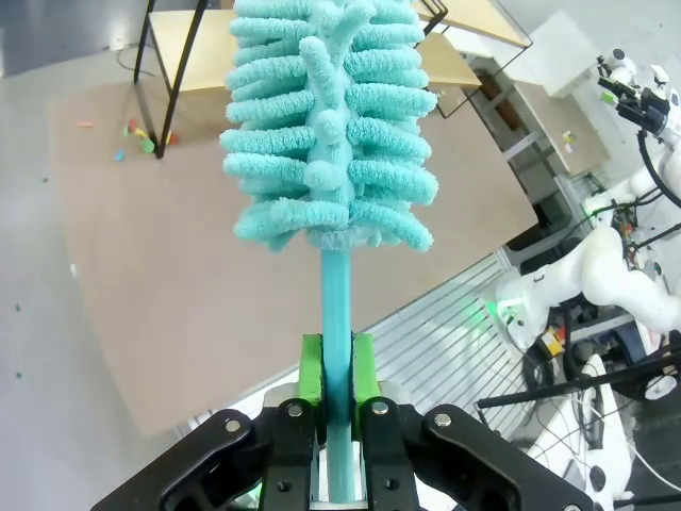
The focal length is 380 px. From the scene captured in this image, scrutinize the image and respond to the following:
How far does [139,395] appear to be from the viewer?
463 mm

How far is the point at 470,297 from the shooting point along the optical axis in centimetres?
103.8

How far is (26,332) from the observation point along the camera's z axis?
3.072 feet

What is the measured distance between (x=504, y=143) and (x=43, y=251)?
313.7 centimetres

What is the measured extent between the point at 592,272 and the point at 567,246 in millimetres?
1261

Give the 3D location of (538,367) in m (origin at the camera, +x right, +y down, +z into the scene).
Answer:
(0.596, 0.295, 1.073)

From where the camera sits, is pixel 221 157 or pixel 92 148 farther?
pixel 221 157

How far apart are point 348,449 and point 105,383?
122.3 centimetres

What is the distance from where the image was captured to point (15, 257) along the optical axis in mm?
973

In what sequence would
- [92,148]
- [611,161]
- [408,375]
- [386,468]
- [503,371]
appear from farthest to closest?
1. [611,161]
2. [503,371]
3. [408,375]
4. [92,148]
5. [386,468]

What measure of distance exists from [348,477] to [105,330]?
0.489 m

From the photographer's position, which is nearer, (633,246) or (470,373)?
(470,373)

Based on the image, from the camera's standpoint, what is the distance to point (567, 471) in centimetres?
86.0

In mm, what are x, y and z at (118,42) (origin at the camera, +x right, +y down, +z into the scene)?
(-1127, -1136, 1410)

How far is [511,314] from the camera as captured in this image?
40.79 inches

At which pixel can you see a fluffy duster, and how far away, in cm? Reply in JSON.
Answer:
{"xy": [331, 118], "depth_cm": 9.4}

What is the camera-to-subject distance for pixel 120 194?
0.544m

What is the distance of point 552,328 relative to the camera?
3.529ft
